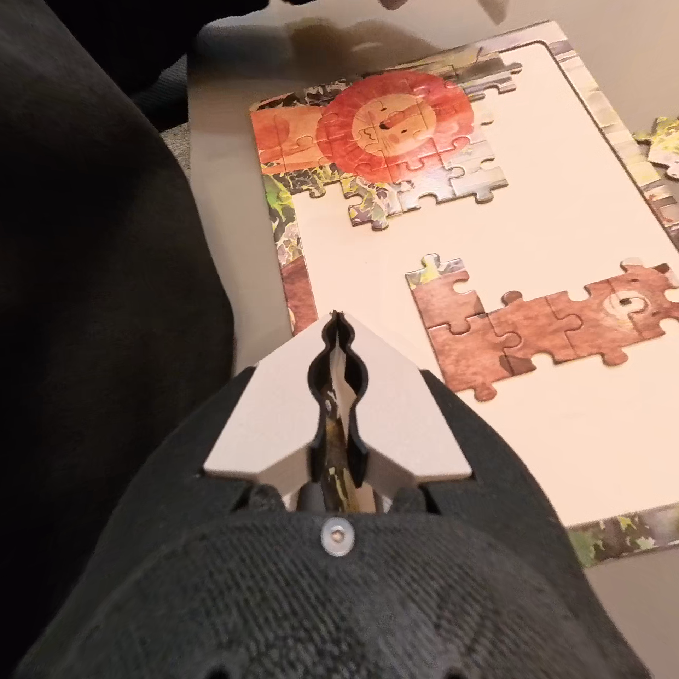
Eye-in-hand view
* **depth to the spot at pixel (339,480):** 5.3 inches
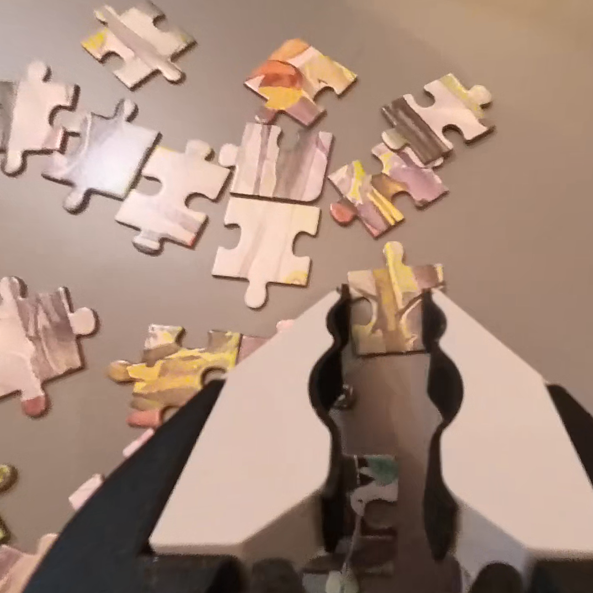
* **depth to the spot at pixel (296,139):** 7.2 inches
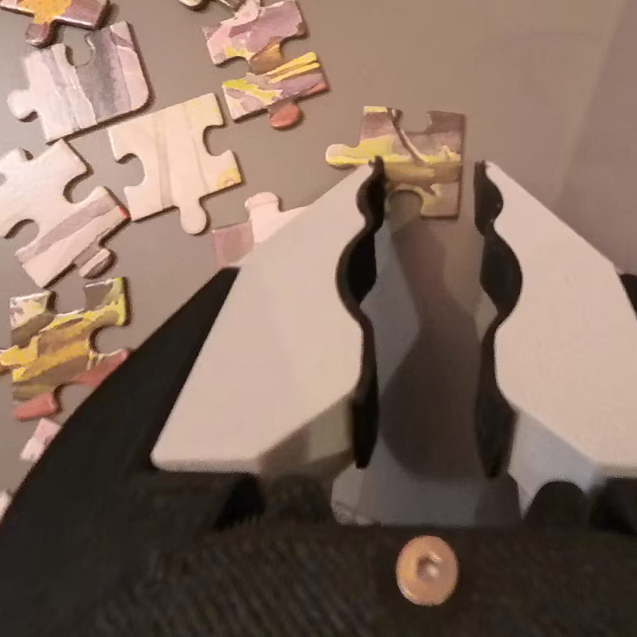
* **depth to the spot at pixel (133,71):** 6.6 inches
